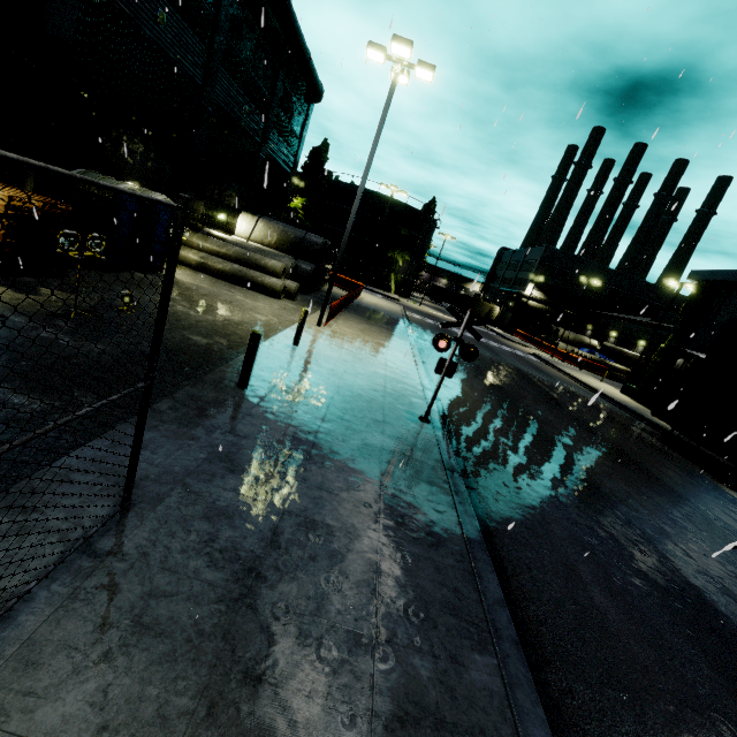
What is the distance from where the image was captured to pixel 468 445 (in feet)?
30.6

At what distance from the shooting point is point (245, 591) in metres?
3.38

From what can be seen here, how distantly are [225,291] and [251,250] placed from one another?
18.8ft

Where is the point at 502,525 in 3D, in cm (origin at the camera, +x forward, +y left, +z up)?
(638, -232, -272)

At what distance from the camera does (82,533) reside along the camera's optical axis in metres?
3.37

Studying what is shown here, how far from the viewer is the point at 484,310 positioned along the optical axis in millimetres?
62188

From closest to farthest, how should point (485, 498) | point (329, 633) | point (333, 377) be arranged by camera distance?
1. point (329, 633)
2. point (485, 498)
3. point (333, 377)

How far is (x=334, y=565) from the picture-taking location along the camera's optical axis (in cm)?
400

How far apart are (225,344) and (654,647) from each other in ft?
33.0

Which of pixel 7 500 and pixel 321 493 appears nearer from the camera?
pixel 7 500

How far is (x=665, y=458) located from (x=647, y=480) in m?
5.07

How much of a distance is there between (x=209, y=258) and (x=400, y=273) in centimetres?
3923

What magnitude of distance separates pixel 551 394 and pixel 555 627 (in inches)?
709

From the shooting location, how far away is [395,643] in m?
3.40

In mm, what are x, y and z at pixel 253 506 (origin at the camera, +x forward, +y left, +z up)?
(4426, 1376, -1653)

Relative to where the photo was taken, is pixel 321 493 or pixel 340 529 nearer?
pixel 340 529

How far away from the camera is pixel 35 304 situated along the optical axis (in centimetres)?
811

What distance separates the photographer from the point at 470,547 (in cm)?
504

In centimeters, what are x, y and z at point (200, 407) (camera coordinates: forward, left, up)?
(615, 280, -64)

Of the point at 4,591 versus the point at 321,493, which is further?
the point at 321,493

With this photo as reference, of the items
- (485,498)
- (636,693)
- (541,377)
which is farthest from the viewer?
(541,377)

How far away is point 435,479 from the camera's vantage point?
6543 mm

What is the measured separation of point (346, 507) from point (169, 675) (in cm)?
264
